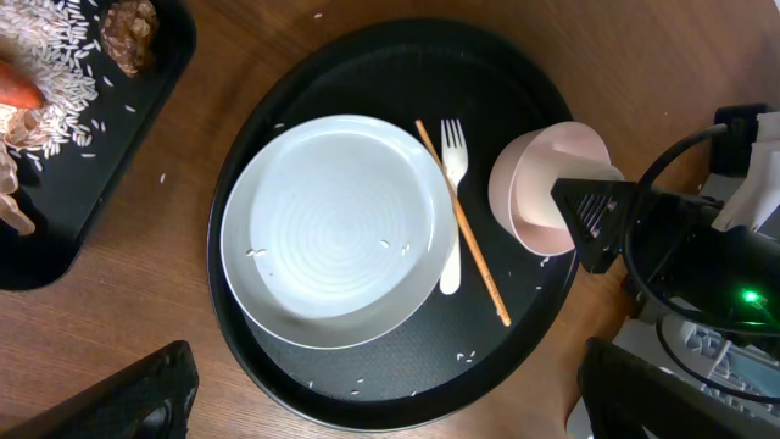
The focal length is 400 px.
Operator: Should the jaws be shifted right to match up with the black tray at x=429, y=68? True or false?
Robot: true
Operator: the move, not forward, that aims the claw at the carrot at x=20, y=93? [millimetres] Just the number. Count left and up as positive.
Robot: 207, 40
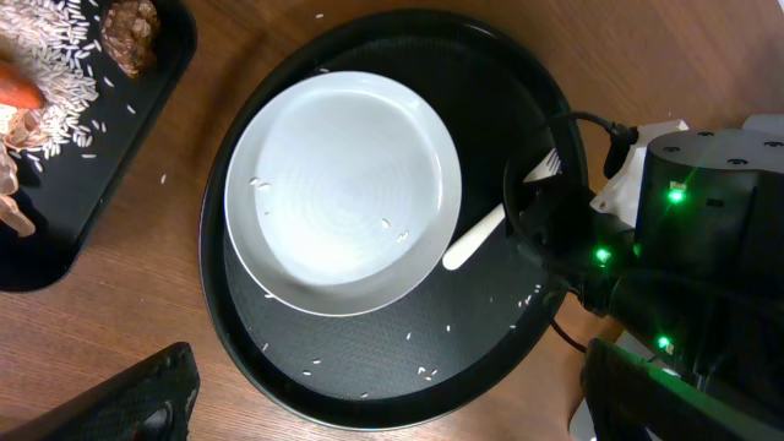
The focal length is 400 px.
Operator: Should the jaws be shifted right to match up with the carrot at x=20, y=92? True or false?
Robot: false
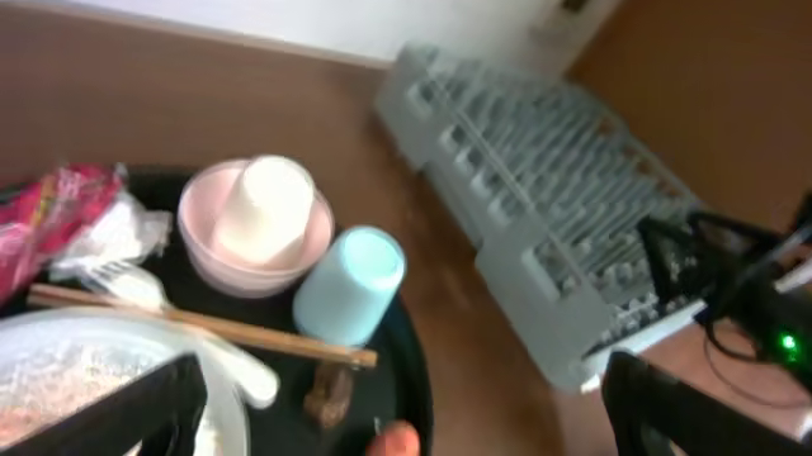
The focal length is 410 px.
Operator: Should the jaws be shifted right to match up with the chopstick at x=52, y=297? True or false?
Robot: false
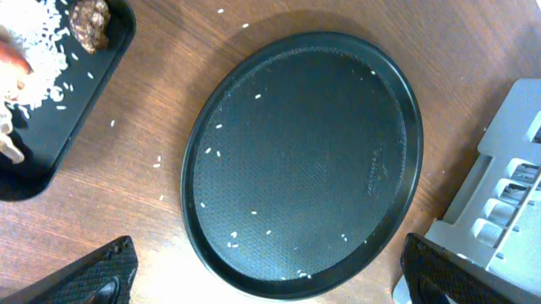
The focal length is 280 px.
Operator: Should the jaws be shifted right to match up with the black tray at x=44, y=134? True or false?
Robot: false
